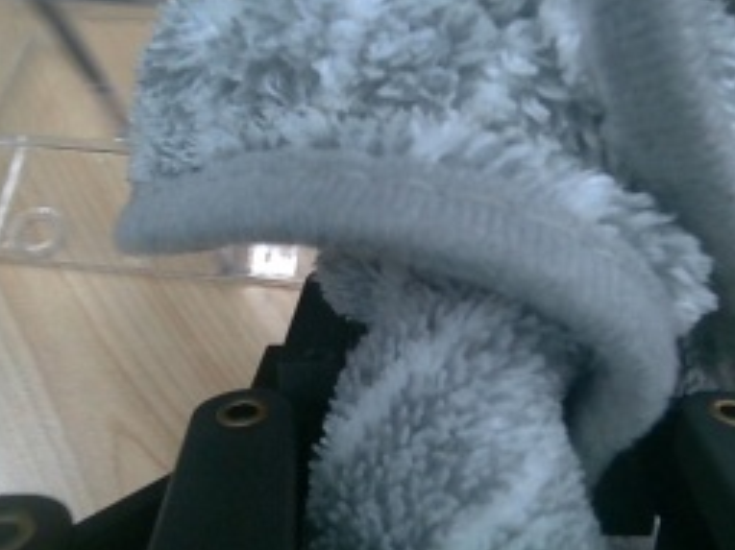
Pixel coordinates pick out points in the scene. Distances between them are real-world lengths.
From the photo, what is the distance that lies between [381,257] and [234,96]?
0.03 meters

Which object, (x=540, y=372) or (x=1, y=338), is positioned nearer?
(x=540, y=372)

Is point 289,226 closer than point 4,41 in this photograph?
Yes

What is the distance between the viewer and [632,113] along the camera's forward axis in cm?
6.7

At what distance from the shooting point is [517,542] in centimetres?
6.2

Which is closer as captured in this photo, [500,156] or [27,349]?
[500,156]

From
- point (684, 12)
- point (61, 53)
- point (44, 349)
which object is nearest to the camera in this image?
point (684, 12)

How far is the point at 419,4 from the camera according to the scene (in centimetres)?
7.1

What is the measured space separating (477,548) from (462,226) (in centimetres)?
3.2

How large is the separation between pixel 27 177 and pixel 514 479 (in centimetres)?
19.6

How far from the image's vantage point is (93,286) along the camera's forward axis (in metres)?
0.19

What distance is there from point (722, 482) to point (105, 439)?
0.16 meters

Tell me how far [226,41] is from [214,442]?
0.04 meters

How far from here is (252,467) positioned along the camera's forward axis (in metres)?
0.07

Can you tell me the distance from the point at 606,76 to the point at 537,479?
0.143 feet

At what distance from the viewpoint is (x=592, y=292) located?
65 mm

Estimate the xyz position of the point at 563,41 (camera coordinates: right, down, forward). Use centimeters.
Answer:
(2.2, -2.6, 6.8)

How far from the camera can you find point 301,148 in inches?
2.73

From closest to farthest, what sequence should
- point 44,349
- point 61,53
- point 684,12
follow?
1. point 684,12
2. point 44,349
3. point 61,53

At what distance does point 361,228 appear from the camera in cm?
6.6

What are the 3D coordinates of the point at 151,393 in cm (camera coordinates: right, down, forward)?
(-6.2, 3.4, 18.3)

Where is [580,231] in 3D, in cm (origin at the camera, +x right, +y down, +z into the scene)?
(2.3, -0.5, 6.7)

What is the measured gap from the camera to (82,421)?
0.590ft
